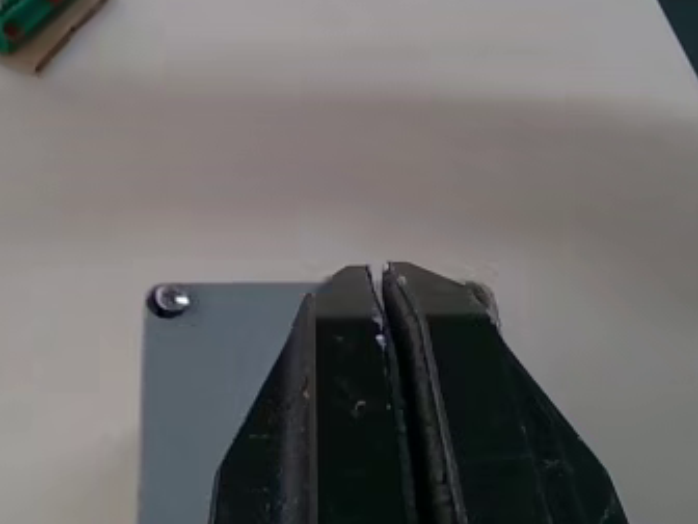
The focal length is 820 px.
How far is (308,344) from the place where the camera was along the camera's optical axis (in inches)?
3.01

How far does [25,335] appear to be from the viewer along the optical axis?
20.8 centimetres

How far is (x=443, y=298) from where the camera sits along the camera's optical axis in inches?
3.24

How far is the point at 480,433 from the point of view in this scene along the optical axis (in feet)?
0.218

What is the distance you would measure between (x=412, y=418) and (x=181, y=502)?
0.254ft

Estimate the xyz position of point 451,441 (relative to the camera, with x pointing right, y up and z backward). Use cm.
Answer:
(0.8, -1.4, -6.5)

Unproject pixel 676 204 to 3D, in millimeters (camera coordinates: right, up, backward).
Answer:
(108, 19, -275)

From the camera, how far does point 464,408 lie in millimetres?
68

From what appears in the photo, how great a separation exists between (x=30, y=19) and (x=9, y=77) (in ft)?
0.069

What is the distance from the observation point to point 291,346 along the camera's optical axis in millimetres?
80

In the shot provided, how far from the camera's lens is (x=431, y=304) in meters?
0.080

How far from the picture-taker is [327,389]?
0.070 metres

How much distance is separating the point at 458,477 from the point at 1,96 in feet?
0.777

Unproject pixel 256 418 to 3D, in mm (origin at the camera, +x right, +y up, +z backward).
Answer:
(-9, -14, -76)

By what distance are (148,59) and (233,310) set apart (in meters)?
0.149

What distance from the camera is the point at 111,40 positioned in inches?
10.90
